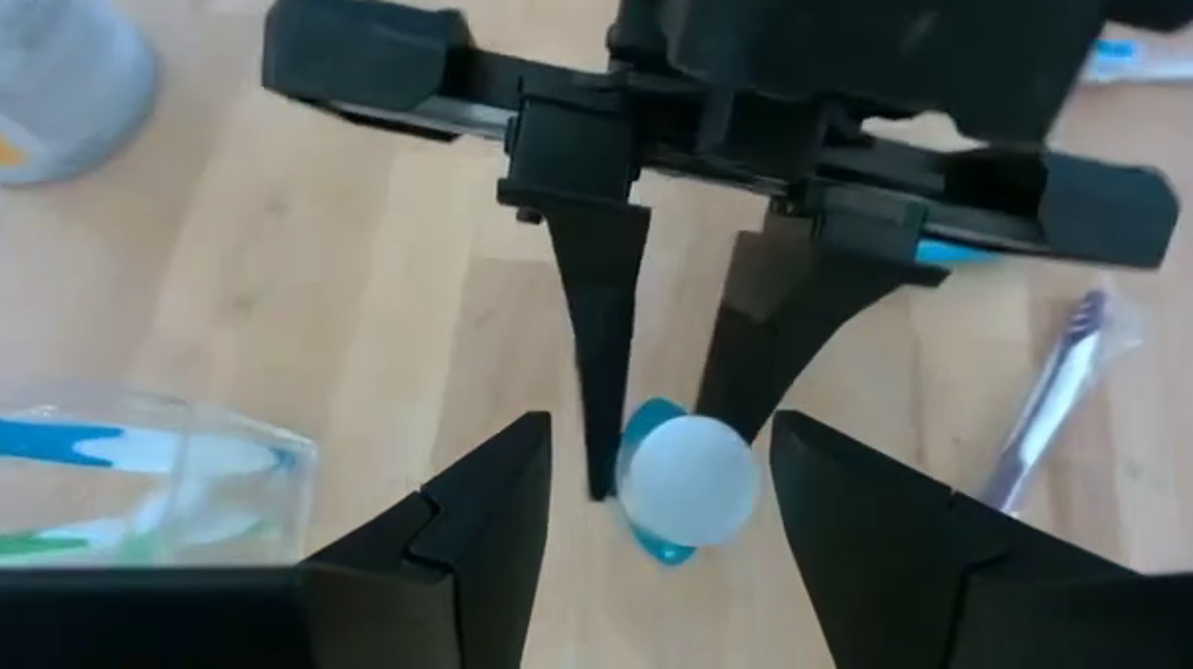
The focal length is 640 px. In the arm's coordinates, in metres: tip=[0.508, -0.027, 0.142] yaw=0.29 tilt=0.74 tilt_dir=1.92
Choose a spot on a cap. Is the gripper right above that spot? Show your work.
Cap: pixel (688, 483)
Going straight down, the gripper lands at: (658, 432)
Gap right in the image ≈ 0.005 m
Gap up in the image ≈ -0.009 m
Image right, in the arm's axes = (cos(yaw), sin(yaw)) = (cos(0.29), sin(0.29)) = (0.958, 0.286)
Image up, in the arm's axes = (-sin(yaw), cos(yaw)) = (-0.286, 0.958)
Move = gap right · image right + gap up · image up = 0.005 · (0.958, 0.286) + (-0.009) · (-0.286, 0.958) = (0.007, -0.007) m
New position = tip + move = (0.508, -0.027) + (0.007, -0.007) = (0.515, -0.034) m
Distance to move = √(0.007² + (-0.007)²) = 0.010 m
Lined up (within 0.02 m)? 0.010 < 0.02, so yes
